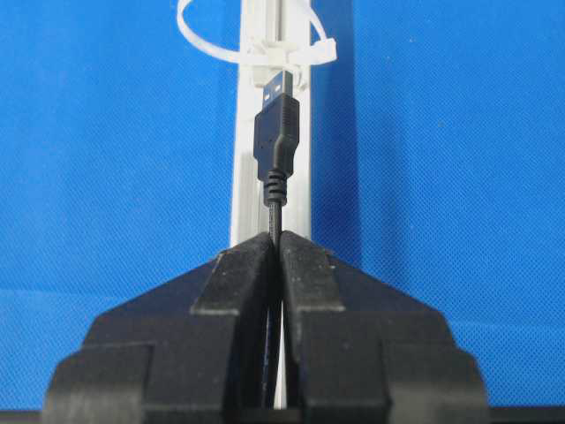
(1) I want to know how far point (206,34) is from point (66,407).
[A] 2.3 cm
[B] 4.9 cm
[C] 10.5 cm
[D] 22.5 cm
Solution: [D] 22.5 cm
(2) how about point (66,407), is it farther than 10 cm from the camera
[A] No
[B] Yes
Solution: [A] No
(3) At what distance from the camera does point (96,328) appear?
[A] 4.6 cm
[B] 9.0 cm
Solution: [B] 9.0 cm
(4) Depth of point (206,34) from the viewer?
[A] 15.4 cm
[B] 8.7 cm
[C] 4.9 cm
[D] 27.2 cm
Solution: [D] 27.2 cm
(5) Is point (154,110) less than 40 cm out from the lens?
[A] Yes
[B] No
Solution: [A] Yes
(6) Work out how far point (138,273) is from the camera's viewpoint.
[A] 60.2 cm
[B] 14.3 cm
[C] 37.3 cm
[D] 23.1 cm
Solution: [D] 23.1 cm
